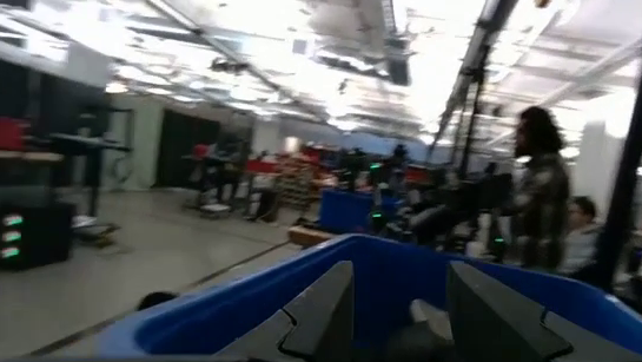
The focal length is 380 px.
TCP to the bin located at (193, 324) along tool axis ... 16 centimetres.
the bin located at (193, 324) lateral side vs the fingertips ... Left.
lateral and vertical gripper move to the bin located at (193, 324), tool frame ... 15 centimetres left, then 13 centimetres down.
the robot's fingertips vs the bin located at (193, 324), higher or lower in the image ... Higher.
